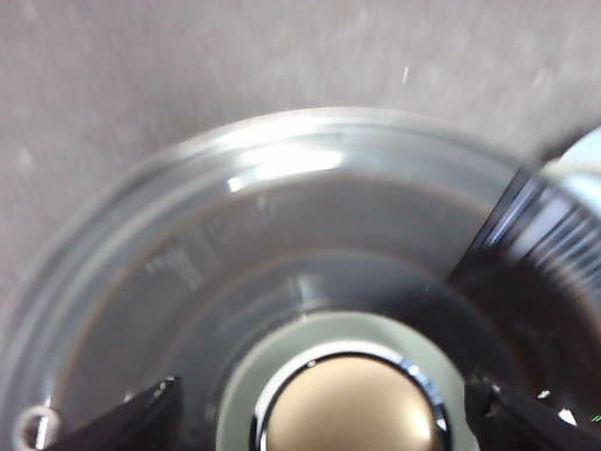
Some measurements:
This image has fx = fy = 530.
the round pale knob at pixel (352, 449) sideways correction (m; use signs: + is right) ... 0.006
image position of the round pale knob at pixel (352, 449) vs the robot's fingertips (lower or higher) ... lower
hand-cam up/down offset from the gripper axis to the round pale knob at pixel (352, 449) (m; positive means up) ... -0.004
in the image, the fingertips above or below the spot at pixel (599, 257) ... below
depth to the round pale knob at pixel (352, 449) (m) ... 0.117
